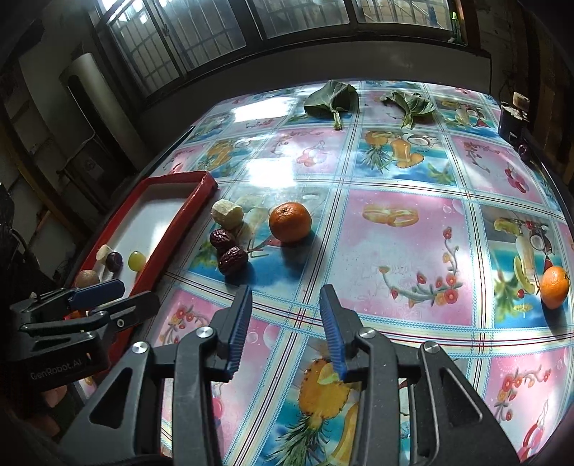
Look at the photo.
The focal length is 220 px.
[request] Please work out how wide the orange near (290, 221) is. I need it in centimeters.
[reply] about 3.7 centimeters
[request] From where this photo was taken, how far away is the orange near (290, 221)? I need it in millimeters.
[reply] about 180 millimeters
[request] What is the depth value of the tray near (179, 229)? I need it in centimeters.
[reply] about 23.4 centimeters
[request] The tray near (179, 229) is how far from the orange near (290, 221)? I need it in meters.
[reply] about 0.136 meters
